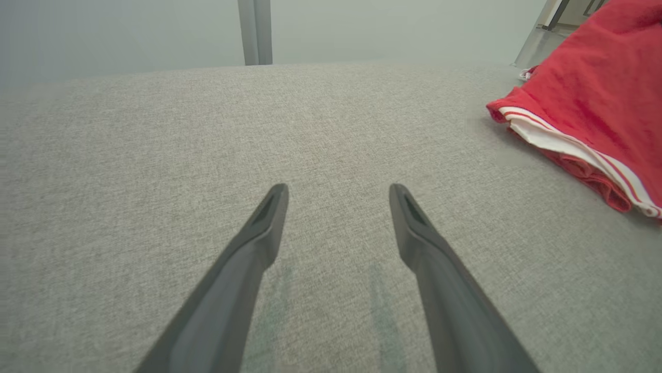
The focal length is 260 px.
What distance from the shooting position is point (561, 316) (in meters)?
0.139

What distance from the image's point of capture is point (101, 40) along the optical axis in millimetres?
458

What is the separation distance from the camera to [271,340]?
0.112 meters

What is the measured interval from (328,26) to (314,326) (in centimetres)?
69.8

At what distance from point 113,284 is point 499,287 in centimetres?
20.2

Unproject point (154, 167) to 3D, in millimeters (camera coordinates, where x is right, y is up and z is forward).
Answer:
(-119, 13, 168)

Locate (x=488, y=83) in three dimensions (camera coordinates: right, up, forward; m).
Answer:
(0.240, 0.157, 0.375)

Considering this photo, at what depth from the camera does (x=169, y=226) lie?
0.140 meters

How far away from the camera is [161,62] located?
0.526m

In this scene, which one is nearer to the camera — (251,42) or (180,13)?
(180,13)

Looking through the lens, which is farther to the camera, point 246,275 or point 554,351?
point 554,351

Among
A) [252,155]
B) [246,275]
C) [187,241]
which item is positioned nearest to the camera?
[246,275]

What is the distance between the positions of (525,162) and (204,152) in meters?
0.276

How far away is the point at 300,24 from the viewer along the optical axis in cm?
60.1

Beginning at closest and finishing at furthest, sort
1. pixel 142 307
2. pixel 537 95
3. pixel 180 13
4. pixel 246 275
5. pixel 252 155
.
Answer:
pixel 246 275, pixel 142 307, pixel 252 155, pixel 537 95, pixel 180 13

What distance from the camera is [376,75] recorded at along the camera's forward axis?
339mm

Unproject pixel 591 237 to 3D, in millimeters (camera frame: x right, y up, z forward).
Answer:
(195, -39, 182)

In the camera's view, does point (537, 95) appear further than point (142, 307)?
Yes

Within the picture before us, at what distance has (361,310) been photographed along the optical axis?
0.411 feet

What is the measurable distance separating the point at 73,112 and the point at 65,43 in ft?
1.370

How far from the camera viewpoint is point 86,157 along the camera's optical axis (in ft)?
0.551

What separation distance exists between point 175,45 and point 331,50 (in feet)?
1.243

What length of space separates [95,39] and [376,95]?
0.564 m
